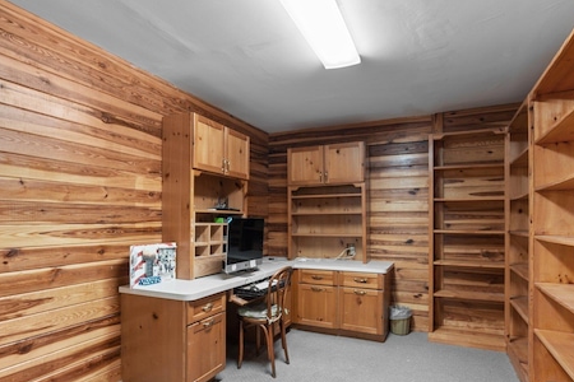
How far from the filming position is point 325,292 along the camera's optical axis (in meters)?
3.97

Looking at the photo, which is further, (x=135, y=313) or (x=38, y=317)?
(x=135, y=313)

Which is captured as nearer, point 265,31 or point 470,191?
point 265,31

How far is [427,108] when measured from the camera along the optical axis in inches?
164

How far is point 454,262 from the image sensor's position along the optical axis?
382 cm

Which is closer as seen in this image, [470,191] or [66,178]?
[66,178]

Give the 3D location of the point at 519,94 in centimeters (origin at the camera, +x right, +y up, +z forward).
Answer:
(228, 93, 379)

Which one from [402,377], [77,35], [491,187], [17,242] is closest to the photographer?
[17,242]

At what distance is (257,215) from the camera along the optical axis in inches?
187

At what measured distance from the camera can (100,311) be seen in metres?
2.44

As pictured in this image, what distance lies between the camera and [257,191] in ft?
15.6

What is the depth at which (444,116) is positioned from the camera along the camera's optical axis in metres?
4.28

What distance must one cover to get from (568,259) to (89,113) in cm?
342

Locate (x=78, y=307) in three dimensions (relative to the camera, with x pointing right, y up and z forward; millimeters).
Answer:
(-1413, -791, 2271)

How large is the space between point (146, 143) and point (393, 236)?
302cm

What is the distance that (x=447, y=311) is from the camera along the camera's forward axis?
414 cm

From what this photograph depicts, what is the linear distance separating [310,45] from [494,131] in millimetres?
2198

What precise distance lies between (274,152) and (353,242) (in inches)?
65.4

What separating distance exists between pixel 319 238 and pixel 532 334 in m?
2.55

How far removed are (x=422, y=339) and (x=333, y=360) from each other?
1.25 metres

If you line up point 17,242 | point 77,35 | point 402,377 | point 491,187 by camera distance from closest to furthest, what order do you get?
point 17,242
point 77,35
point 402,377
point 491,187

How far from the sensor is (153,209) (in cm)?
298

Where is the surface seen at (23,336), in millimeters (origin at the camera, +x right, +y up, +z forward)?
(-1549, -859, 1938)
